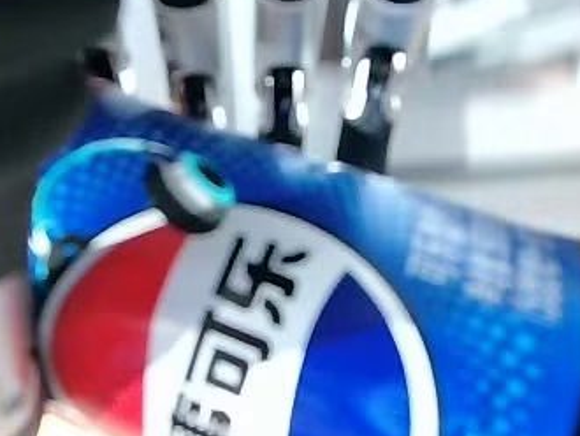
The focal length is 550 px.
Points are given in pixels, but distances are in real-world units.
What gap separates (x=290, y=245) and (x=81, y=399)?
4.9 cm

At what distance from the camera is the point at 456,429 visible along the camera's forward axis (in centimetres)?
9.5

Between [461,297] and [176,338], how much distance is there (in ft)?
0.171

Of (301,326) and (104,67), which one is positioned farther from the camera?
(104,67)

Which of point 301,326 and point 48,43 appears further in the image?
point 301,326

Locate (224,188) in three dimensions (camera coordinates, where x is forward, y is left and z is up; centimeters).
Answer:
(9.9, 1.2, 0.5)

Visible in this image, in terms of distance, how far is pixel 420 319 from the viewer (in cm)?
9.8

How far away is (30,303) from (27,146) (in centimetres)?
3.4

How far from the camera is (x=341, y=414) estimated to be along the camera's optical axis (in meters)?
0.091

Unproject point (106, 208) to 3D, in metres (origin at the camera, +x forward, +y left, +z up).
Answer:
(0.098, 0.033, 0.002)

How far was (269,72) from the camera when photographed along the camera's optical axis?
0.515 feet

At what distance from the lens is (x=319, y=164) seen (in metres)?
0.124

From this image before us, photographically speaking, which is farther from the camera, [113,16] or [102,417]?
[102,417]

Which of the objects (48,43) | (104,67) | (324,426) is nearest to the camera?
(48,43)

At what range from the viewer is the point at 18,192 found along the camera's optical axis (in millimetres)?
64

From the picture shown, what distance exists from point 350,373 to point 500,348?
0.029m

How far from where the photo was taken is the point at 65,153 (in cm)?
10.2

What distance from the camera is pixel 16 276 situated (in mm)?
74

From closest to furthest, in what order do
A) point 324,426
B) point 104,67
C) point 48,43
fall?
point 48,43 → point 324,426 → point 104,67

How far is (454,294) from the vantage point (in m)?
0.108

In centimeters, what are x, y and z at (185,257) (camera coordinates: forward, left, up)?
(9.6, 1.8, -0.7)

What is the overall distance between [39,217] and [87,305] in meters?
0.019

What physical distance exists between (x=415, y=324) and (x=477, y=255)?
2.4 centimetres
